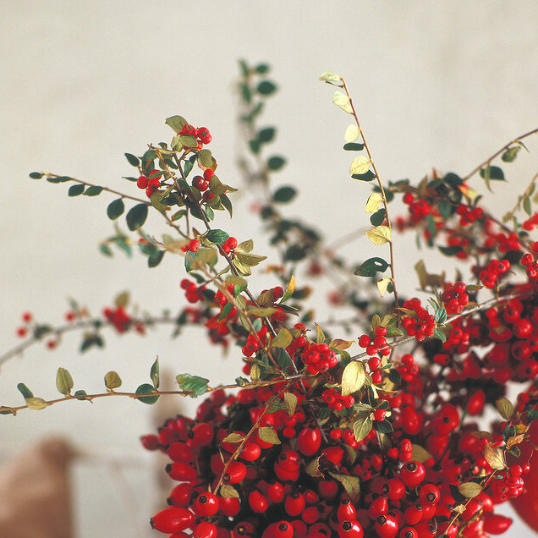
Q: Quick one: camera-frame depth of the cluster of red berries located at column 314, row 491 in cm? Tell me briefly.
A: 71 centimetres.
